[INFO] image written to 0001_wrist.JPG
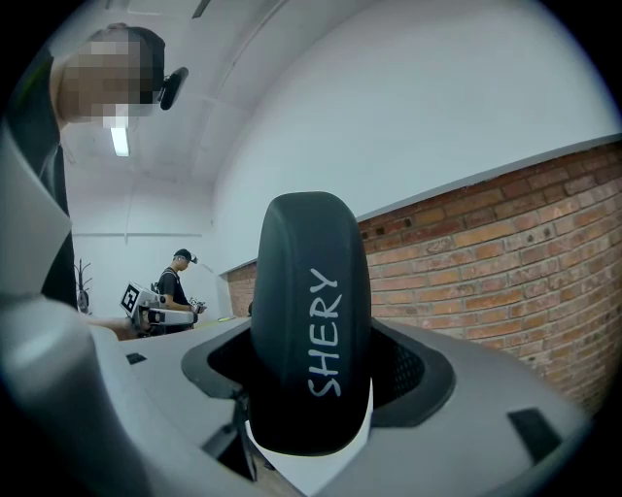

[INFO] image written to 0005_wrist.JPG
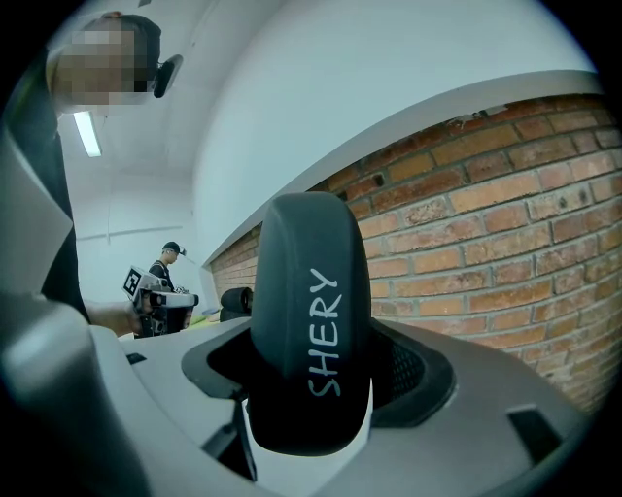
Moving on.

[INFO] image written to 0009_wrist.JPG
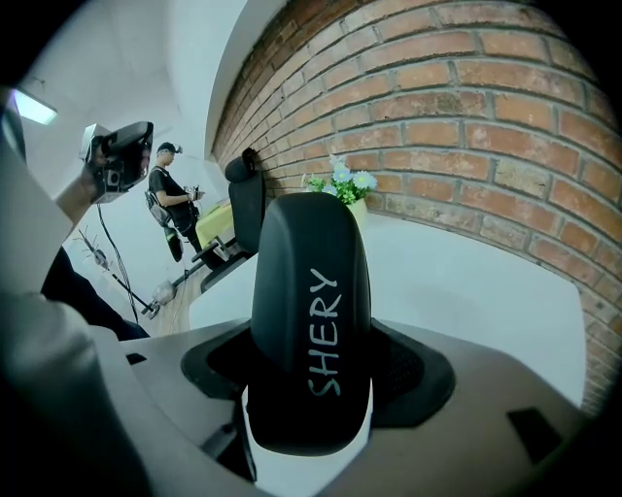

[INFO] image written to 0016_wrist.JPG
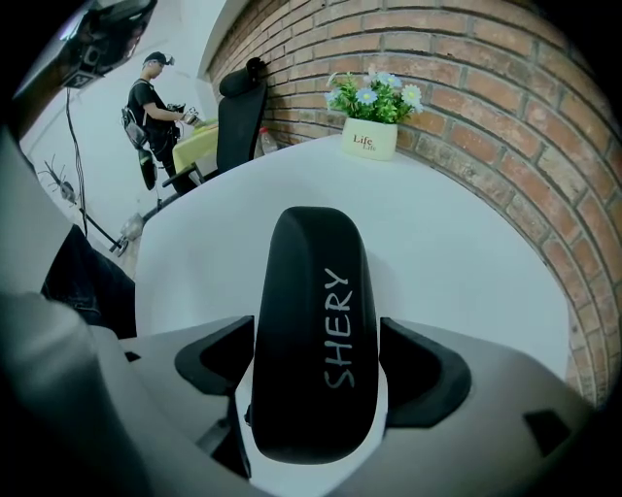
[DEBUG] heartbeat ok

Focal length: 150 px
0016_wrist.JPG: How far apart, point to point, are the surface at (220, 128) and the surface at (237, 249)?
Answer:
42.4 inches.
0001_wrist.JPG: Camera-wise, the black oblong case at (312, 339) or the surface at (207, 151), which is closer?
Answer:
The black oblong case at (312, 339).
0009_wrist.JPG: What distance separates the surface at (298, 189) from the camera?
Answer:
26.9 inches.
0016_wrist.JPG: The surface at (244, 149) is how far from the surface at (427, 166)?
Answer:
30.0 inches.
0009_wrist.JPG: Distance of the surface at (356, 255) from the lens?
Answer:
3.1 inches.
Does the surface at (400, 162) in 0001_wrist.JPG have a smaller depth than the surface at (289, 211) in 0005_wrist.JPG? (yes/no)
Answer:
No.
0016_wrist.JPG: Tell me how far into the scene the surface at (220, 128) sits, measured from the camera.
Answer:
27.8 inches.
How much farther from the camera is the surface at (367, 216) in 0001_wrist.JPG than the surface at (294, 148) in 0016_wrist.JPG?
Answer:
7.9 inches.
